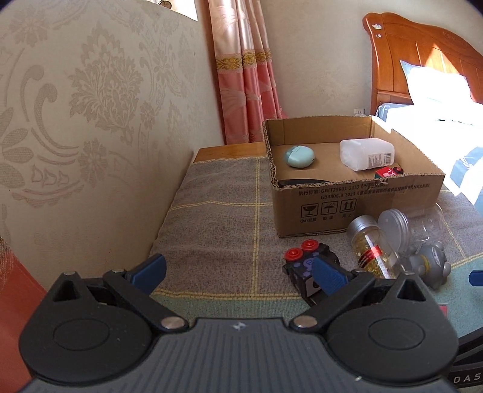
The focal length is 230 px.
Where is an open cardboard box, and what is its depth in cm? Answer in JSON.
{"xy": [356, 196], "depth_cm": 23.6}
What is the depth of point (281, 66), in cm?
118.2
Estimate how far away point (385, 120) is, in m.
1.040
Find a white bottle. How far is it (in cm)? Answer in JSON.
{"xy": [367, 153], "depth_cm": 31.2}
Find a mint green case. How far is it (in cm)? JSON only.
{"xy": [299, 156], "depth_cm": 36.5}
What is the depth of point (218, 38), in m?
0.666
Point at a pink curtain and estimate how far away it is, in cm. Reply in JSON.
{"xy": [247, 76], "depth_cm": 76.8}
